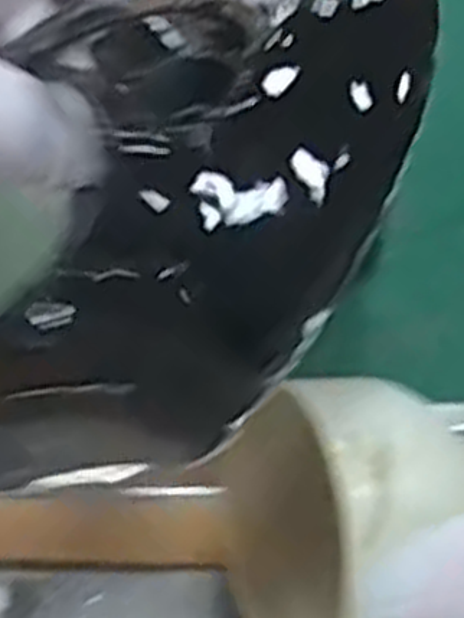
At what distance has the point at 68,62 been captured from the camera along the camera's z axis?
0.929 feet

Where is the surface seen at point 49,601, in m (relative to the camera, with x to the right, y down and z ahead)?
(-0.062, 0.100, 0.394)

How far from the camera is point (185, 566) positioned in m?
0.40

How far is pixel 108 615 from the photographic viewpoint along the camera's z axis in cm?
39.2

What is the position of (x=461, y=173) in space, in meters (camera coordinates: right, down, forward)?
(0.124, -0.073, 0.608)

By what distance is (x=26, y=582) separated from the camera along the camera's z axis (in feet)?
1.30

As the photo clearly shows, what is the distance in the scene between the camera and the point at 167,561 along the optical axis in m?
0.40

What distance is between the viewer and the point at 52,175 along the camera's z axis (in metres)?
0.27

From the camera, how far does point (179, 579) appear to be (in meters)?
0.40

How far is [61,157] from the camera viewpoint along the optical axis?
265mm

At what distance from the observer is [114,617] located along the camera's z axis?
39.1 cm
